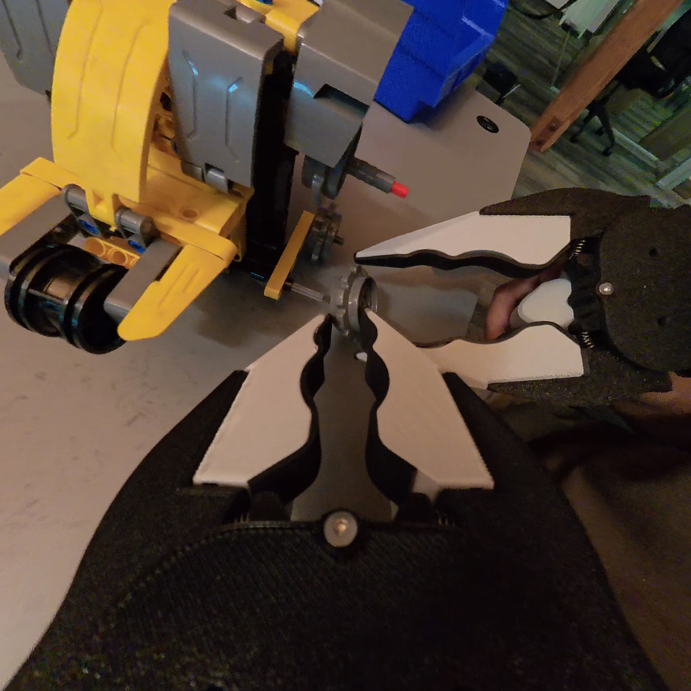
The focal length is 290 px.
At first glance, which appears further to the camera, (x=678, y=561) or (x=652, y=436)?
(x=652, y=436)

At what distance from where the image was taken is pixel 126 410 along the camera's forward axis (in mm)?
136

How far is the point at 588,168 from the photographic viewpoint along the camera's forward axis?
92.38 inches

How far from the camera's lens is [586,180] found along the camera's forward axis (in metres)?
2.236

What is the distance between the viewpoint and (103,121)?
7.7cm

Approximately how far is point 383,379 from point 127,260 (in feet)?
0.328

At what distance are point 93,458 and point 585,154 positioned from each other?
3.572m

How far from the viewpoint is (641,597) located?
0.135 meters

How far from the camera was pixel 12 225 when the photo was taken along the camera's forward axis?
87mm

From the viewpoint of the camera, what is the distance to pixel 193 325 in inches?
6.37

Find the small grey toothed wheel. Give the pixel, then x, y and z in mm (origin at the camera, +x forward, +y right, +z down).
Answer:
[349,299], at (141, 2, -23)

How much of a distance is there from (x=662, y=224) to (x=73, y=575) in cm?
27.8

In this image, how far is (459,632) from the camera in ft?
0.134

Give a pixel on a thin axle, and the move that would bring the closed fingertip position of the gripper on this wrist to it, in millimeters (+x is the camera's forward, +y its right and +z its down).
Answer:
(305, 291), offset (12, -23, -16)

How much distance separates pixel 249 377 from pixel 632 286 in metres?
0.163

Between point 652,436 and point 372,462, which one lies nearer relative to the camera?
point 372,462

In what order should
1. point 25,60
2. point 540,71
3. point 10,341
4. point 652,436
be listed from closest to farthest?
1. point 25,60
2. point 10,341
3. point 652,436
4. point 540,71

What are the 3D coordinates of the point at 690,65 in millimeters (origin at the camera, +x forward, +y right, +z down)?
(2110, 2513, -2039)

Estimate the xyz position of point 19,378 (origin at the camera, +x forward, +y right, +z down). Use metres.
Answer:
(0.129, -0.145, 0.014)

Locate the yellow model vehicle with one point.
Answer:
(149, 179)
